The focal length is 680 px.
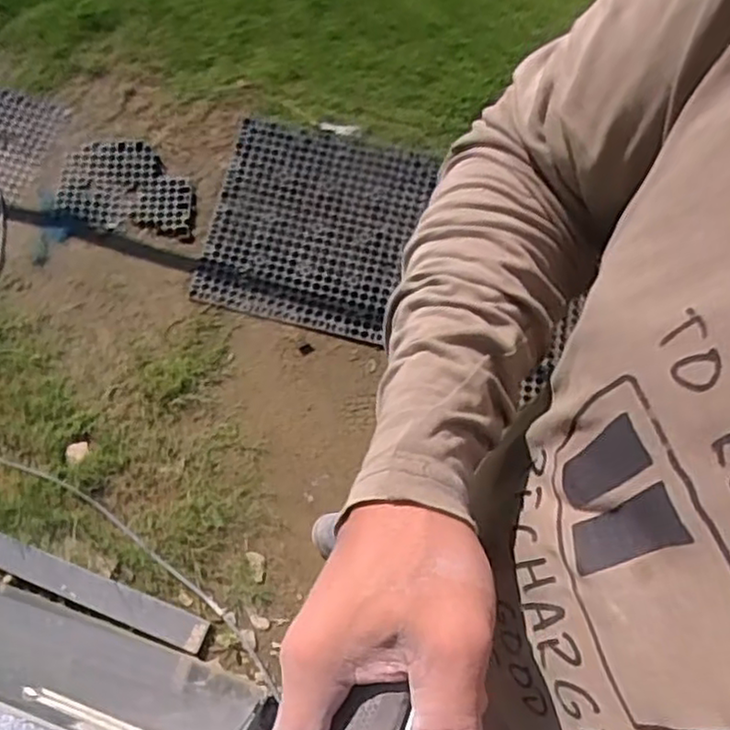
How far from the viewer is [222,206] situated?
159.0 cm

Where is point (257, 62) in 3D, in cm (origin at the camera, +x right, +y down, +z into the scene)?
(-26.4, -69.3, 168.1)

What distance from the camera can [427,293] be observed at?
335 millimetres

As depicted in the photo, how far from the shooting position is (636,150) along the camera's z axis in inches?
12.19

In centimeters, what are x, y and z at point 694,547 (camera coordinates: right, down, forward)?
(10.5, 6.0, 22.9)

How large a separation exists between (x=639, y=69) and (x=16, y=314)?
1416mm

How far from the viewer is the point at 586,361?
0.276 meters

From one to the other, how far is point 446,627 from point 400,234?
1.441 m

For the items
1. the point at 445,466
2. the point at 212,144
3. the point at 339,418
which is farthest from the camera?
the point at 212,144

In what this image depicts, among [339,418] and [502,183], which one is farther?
[339,418]

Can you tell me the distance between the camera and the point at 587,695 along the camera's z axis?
27.4 centimetres

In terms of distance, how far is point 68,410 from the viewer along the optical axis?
1.354 m

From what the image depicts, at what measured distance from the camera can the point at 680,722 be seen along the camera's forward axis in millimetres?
230

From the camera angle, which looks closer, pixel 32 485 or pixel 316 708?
pixel 316 708

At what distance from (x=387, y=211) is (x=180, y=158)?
0.498 m

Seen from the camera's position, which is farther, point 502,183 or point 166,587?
point 166,587

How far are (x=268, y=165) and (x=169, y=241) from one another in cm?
28.7

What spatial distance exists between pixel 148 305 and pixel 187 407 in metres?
0.259

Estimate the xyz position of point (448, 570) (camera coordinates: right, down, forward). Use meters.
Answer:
(0.030, 0.076, 0.246)

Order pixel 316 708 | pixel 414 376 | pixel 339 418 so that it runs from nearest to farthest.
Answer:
pixel 316 708
pixel 414 376
pixel 339 418

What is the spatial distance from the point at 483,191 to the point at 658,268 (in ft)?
0.417

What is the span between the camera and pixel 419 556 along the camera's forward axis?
248mm

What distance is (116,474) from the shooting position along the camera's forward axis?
4.345 feet
